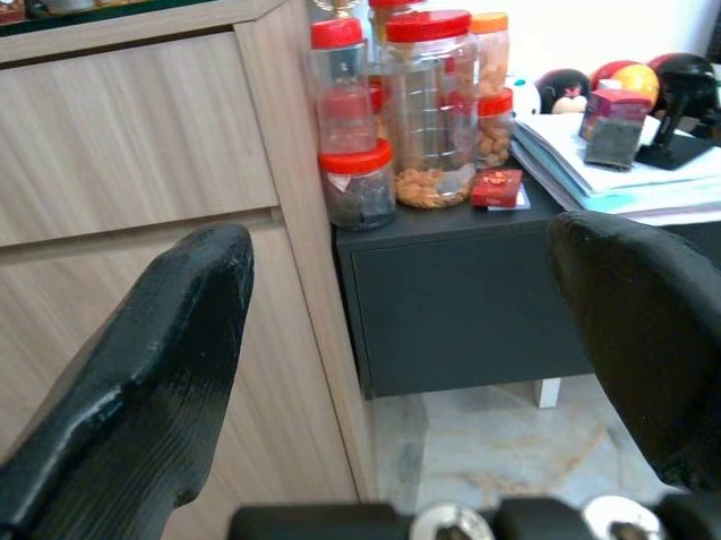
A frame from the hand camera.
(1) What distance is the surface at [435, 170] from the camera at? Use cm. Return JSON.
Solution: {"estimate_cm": 68.7}
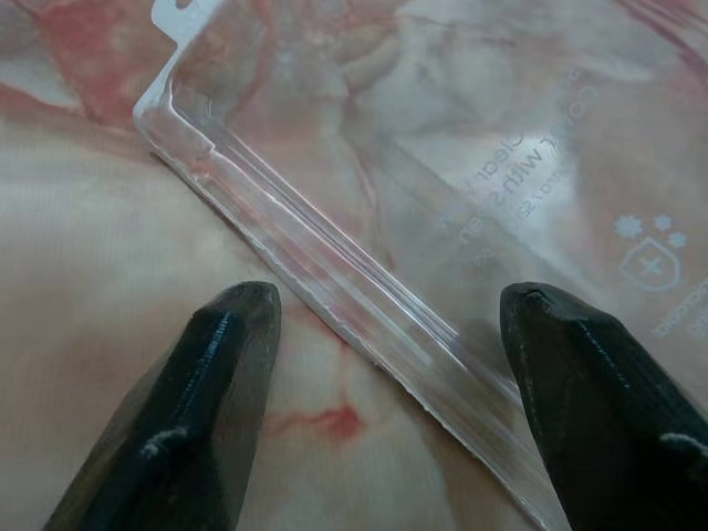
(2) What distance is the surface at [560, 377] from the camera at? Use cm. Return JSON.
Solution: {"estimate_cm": 7.4}
